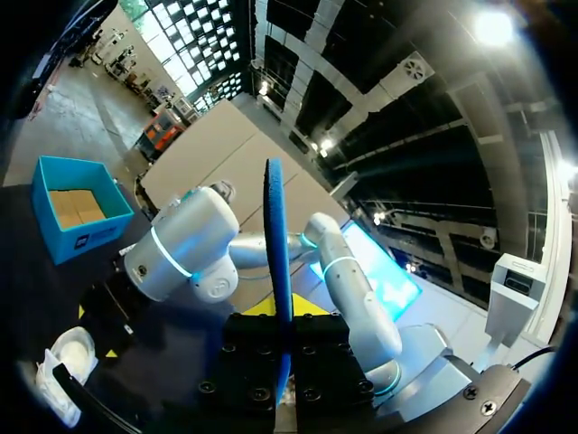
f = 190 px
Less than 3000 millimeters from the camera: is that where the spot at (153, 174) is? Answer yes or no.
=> yes
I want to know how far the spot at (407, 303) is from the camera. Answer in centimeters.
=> Around 141.8 centimeters.
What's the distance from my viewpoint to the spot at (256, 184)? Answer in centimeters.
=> Roughly 218.2 centimeters from the viewpoint.
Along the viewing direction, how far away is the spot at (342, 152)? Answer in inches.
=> 278.9 inches or so.
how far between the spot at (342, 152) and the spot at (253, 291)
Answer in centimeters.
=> 668.1 centimeters
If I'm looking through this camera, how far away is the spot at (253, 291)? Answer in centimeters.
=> Its depth is about 208.9 centimeters.
